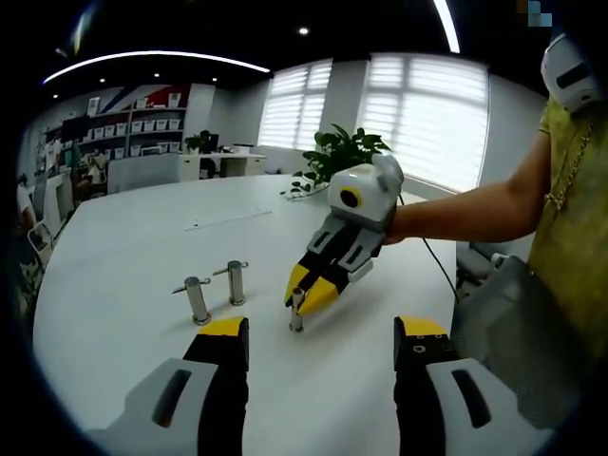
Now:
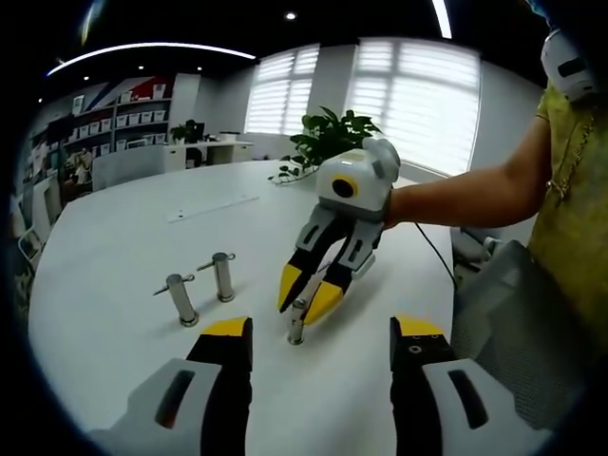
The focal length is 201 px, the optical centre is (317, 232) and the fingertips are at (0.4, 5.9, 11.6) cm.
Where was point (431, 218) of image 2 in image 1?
[436, 234]
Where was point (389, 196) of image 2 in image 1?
[393, 209]
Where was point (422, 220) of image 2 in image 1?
[428, 236]
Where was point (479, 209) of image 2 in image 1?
[482, 224]
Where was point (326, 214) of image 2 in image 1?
[337, 222]
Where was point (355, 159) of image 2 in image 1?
[362, 172]
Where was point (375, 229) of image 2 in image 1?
[377, 238]
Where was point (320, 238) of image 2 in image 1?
[329, 243]
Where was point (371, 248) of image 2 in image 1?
[370, 254]
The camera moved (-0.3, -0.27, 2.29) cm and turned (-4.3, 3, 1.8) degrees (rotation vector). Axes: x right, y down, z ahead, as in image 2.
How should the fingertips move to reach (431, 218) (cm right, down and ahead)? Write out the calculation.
Same point in image 1: (436, 234)
Lens distortion: too large to triangulate
Estimated depth ≈ 25.2 cm
Right of the camera ≈ 16.2 cm
Down from the camera ≈ -1.8 cm
From the fingertips = (right, down, depth) - fingertips = (16.2, -1.8, 25.2) - (0.4, 5.9, 11.6) = (15.8, -7.7, 13.6) cm
Between the fingers? no
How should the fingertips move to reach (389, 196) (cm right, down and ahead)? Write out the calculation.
Same point in image 1: (393, 209)
Lens distortion: small
Corrected for the turn = (393, 209) rotated by (4.3, -3, -1.8) degrees = (381, 192)
Shift in x = 381 - 389 = -8 px, too small to triangulate
Estimated depth ≈ 21.5 cm
Right of the camera ≈ 8.1 cm
Down from the camera ≈ -4.1 cm
From the fingertips = (right, down, depth) - fingertips = (8.1, -4.1, 21.5) - (0.4, 5.9, 11.6) = (7.7, -10.0, 9.9) cm
Between the fingers? no
